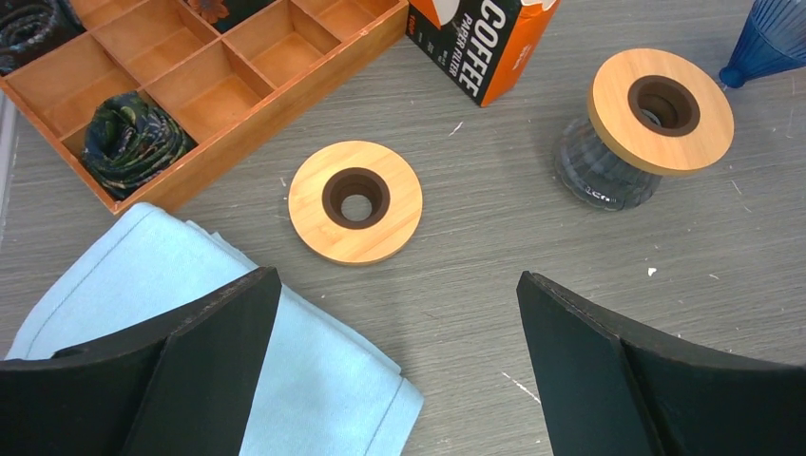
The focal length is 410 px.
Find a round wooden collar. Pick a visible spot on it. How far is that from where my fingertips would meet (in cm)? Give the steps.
Where the fingertips would meet: pixel (395, 279), depth ≈ 14.9 cm
Round wooden collar: pixel (354, 168), depth ≈ 37.9 cm
Ahead = object depth − fingertip depth = 37.9 − 14.9 = 23.0 cm
Right of the fingertips ≈ -4.2 cm
Down from the fingertips ≈ -7.5 cm
Straight-line distance = √(ahead² + right² + down²) = √(23.0² + (-4.2)² + (-7.5)²) = 24.6 cm
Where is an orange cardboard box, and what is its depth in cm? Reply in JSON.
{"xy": [477, 35], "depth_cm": 38.3}
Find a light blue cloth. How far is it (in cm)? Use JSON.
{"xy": [336, 406], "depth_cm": 28.4}
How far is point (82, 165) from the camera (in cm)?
34.0
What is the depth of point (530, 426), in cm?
34.2
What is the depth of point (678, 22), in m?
0.521
